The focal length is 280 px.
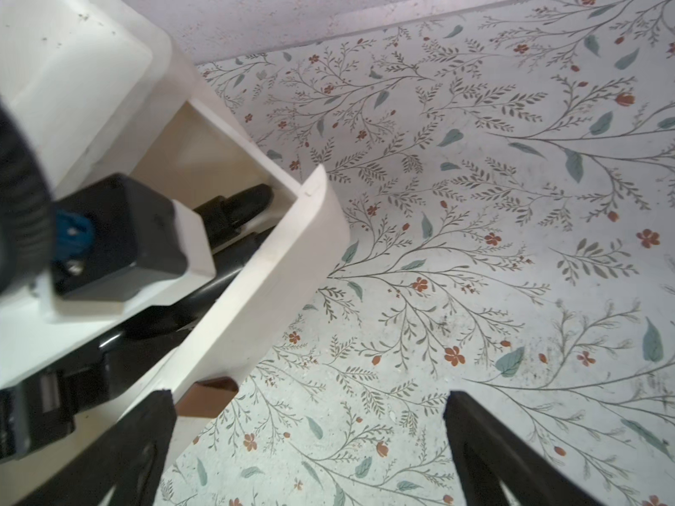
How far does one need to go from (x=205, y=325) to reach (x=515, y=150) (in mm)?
379

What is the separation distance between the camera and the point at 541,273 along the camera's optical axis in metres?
0.314

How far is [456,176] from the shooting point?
0.363m

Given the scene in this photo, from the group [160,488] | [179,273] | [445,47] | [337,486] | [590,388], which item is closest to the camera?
[179,273]

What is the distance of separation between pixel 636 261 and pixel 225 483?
1.584 ft

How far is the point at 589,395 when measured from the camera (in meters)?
0.279

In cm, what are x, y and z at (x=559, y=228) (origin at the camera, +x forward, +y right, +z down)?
(32.1, 22.9, -2.4)

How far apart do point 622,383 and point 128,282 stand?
1.254 ft

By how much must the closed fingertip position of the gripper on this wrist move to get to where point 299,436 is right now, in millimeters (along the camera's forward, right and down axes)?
(226, -36, 145)

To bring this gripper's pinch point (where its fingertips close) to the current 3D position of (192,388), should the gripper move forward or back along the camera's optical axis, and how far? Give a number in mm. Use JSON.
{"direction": "forward", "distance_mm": 52}

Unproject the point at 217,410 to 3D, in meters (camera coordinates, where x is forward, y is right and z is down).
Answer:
(0.176, -0.078, 0.094)

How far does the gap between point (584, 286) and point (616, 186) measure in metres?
0.107

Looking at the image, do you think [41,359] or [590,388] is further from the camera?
[590,388]

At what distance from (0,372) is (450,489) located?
0.341 m

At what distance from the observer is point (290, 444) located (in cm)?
32.2

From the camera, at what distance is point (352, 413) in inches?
12.48

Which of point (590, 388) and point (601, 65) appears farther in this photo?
point (601, 65)

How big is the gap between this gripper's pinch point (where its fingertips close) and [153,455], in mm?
49

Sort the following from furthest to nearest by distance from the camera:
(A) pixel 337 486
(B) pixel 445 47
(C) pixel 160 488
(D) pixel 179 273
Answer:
1. (B) pixel 445 47
2. (C) pixel 160 488
3. (A) pixel 337 486
4. (D) pixel 179 273

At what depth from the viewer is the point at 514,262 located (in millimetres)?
322

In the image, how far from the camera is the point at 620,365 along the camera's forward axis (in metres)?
0.281

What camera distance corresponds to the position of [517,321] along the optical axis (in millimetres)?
307

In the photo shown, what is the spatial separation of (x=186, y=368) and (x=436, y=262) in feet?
0.918

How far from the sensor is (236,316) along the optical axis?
14.3cm

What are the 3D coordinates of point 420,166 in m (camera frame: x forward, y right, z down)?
(0.378, 0.105, -0.104)

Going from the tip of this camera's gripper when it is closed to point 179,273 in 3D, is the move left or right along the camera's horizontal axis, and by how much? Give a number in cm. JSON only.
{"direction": "left", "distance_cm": 5.0}
